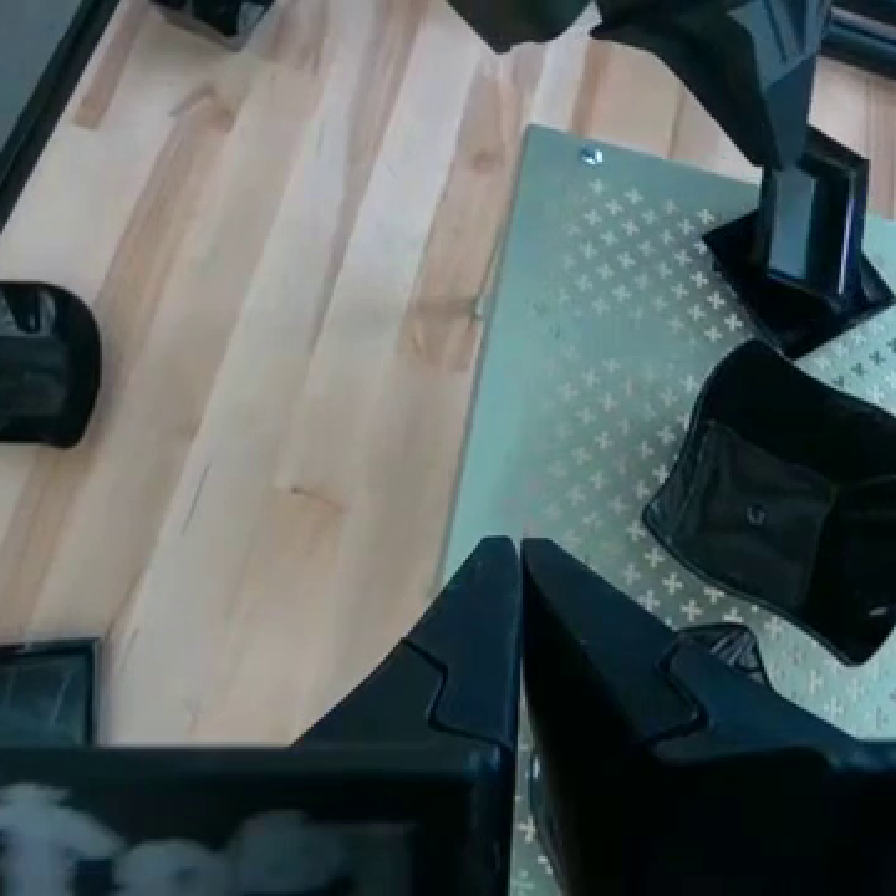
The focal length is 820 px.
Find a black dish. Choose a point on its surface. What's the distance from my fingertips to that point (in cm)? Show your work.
Where the fingertips would meet: pixel (538, 586), depth: about 10.9 cm
Black dish: pixel (787, 511), depth: about 30.1 cm
Forward = object depth - fingertip depth = 30.1 - 10.9 = 19.2 cm
Right of the fingertips: about 11.1 cm
Down from the fingertips: about 0.5 cm
Straight-line distance = sqrt(forward^2 + right^2 + down^2) = sqrt(19.2^2 + 11.1^2 + 0.5^2) = 22.2 cm
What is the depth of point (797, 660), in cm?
28.8
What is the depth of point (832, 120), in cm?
57.9
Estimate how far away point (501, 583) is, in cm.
9.0
